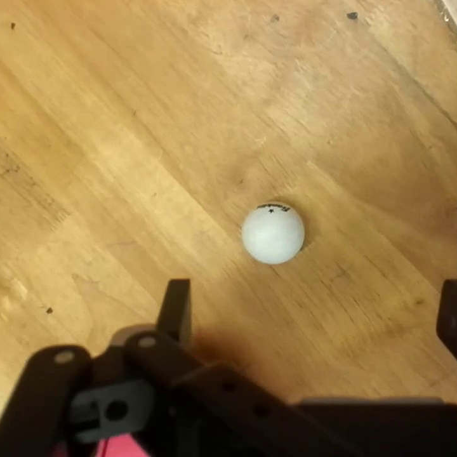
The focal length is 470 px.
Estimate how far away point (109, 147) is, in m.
0.332
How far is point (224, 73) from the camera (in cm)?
30.5
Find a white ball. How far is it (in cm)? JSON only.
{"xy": [273, 224], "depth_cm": 28.2}
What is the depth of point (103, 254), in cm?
34.9
